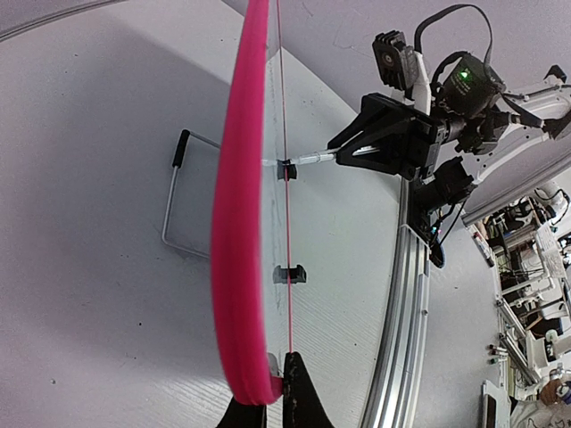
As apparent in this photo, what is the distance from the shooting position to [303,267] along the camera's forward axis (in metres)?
0.385

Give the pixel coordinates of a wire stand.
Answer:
[169,199]

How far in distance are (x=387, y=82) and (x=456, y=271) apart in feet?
1.881

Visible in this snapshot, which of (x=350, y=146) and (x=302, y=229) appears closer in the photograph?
(x=350, y=146)

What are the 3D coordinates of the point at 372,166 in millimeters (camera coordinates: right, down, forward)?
(95, -42, 295)

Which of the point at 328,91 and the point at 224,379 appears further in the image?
the point at 328,91

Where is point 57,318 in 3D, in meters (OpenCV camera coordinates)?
(-0.187, 0.094, 0.199)

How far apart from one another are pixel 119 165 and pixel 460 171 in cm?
60.1

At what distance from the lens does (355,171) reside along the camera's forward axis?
57.5 centimetres

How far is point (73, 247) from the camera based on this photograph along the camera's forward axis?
23.6cm

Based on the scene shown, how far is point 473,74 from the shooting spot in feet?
0.840

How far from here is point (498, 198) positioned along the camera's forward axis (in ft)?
2.446

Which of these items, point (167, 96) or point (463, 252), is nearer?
point (167, 96)

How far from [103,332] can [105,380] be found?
4.3 centimetres

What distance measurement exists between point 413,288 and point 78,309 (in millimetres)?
504

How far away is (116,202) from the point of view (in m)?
0.282

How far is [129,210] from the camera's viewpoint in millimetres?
286

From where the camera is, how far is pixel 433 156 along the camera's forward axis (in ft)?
0.933
